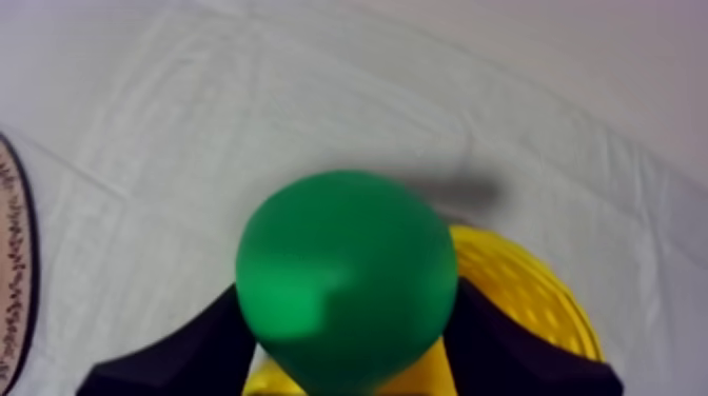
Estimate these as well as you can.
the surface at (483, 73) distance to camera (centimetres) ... 33.5
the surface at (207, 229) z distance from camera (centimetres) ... 29.2
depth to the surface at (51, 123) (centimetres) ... 29.0
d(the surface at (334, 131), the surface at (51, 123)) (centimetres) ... 26.7
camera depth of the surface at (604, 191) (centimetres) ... 32.6
